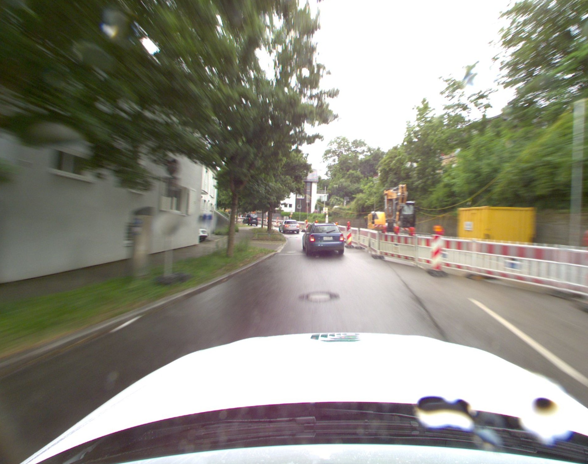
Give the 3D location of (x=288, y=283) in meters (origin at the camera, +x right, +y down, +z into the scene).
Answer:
(-0.08, 1.25, 7.56)

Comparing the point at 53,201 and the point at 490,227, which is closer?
the point at 53,201

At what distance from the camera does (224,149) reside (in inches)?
324

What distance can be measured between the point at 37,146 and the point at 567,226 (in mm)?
16241

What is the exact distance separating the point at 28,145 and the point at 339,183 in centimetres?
7131

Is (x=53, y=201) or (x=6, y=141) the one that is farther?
(x=53, y=201)

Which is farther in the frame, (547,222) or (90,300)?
(547,222)

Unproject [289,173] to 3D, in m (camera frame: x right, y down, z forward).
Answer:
(-0.22, -4.30, 22.26)

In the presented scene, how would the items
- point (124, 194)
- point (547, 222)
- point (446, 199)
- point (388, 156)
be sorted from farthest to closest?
point (388, 156) → point (446, 199) → point (547, 222) → point (124, 194)

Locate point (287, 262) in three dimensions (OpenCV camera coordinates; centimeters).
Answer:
(-15, 109, 1138)

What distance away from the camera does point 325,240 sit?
12464 mm

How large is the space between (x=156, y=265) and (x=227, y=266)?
81.6 inches

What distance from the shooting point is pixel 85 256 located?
9372 mm

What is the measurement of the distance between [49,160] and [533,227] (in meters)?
16.8

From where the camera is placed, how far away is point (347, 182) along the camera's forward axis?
76316 millimetres

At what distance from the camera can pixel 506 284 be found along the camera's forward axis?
11983mm

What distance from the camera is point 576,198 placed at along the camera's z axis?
9442 millimetres

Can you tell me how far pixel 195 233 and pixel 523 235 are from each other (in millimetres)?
15341

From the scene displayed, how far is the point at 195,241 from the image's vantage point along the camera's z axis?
628 inches

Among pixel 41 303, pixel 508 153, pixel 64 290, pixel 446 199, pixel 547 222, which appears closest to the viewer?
pixel 41 303

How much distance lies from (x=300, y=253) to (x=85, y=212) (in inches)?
317

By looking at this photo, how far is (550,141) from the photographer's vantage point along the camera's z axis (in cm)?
1085

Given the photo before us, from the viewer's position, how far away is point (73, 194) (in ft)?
29.2
